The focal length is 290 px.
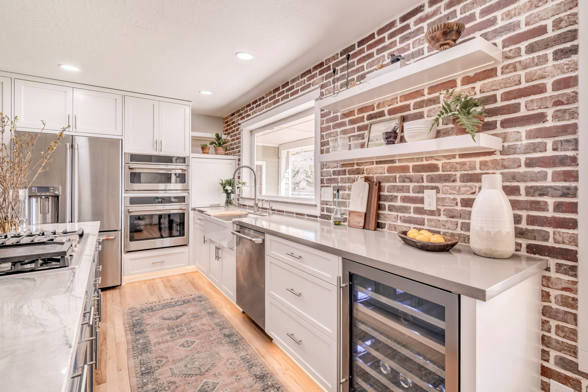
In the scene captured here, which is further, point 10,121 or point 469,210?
point 10,121

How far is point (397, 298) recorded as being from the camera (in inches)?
49.1

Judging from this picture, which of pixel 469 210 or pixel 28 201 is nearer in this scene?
pixel 469 210

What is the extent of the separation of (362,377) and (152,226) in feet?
10.8

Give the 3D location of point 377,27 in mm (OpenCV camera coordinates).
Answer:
(616, -1240, 2099)

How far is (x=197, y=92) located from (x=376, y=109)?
248 centimetres

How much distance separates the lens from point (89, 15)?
1.99 metres

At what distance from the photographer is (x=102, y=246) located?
3.47 m

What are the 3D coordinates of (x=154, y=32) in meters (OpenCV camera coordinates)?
(-1.08, -1.26, 2.22)

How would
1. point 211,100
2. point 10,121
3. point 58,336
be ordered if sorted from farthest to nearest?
1. point 211,100
2. point 10,121
3. point 58,336

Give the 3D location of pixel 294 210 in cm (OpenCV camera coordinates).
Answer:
(1, 15, 301)

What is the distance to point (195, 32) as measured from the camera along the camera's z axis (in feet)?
7.25

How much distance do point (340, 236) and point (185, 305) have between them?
1.99 m

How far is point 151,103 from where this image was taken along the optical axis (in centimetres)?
379

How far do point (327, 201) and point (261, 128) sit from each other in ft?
5.97

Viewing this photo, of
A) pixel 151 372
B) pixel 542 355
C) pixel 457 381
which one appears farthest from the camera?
pixel 151 372

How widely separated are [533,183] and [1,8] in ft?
10.9

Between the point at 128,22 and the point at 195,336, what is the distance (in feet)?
8.07

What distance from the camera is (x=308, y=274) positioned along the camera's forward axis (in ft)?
5.68

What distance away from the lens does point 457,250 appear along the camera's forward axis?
57.7 inches

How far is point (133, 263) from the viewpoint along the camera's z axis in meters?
3.71

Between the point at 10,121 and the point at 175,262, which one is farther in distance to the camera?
the point at 175,262

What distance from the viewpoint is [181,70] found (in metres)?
2.94
